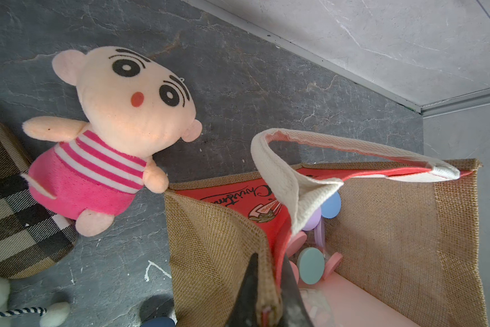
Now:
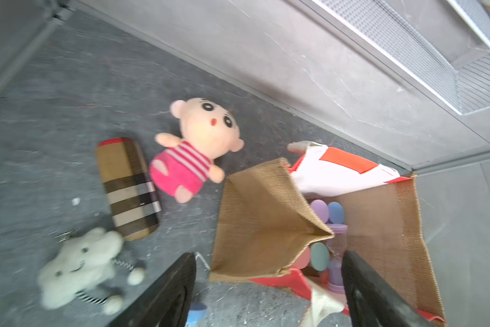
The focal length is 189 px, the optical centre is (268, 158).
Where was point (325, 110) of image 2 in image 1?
[322, 36]
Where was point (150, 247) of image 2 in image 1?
[72, 269]
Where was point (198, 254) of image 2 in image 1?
[151, 263]
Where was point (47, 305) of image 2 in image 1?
out of view
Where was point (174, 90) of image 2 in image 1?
[59, 11]
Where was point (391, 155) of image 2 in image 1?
[400, 95]
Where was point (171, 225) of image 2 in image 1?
[101, 236]
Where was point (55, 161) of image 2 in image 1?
out of view
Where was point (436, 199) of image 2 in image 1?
[445, 145]
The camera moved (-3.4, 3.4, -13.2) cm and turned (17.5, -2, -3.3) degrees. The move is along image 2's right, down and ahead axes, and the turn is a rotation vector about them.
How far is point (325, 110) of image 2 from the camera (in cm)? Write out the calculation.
Match in image 1: (322, 36)
Lens distortion: small, but non-square pixels can throw off triangulation
Depth by eye: about 56.1 cm
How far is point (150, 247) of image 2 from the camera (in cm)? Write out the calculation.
Match in image 1: (72, 269)
Lens distortion: small, but non-square pixels can throw off triangulation
Depth by eye: about 31.9 cm
